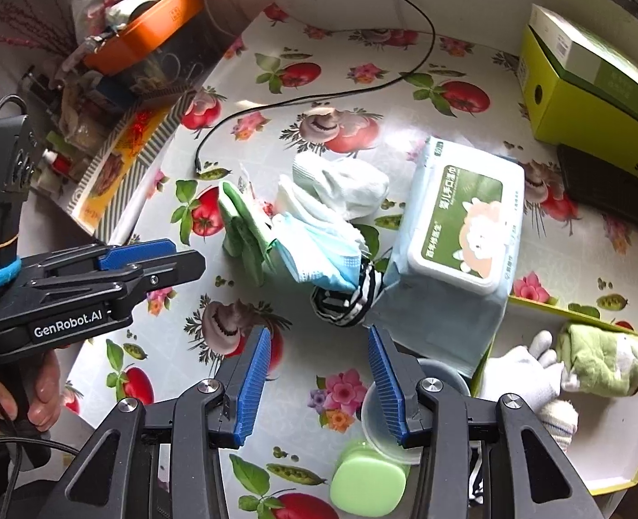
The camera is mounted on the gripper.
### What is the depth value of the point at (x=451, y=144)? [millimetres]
199 mm

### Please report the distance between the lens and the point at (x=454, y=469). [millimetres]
44 mm

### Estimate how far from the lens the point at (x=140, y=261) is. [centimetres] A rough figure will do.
13 cm

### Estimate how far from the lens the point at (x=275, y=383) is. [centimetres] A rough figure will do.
23 cm

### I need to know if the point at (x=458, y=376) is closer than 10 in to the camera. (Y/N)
Y

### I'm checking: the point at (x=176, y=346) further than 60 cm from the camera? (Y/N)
N

